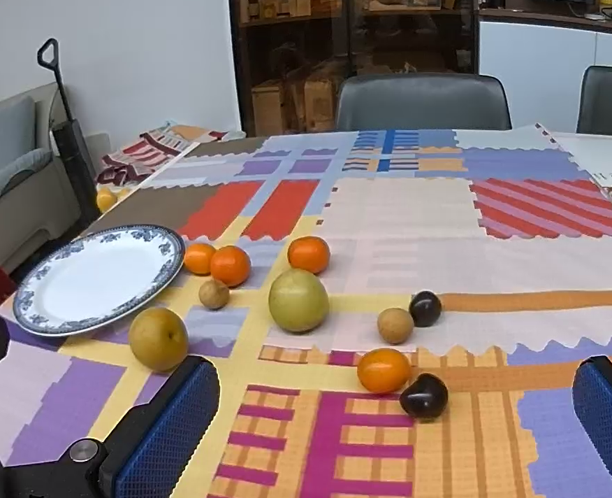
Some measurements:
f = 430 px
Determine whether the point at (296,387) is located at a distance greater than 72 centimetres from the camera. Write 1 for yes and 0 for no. 0
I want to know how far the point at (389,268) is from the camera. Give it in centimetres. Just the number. 40.3
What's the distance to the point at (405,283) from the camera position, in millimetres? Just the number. 380
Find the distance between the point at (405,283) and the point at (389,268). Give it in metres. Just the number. 0.029
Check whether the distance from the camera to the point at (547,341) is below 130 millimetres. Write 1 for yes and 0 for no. 0
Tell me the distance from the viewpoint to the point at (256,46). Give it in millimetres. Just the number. 1464
